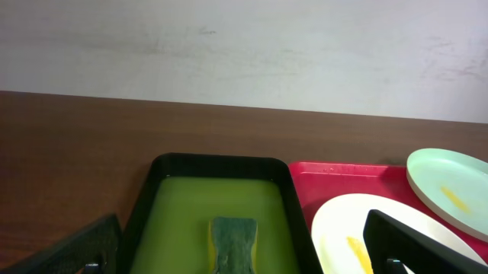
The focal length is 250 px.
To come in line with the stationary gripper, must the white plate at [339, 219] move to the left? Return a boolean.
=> True
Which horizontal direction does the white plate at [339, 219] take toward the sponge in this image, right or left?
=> Left
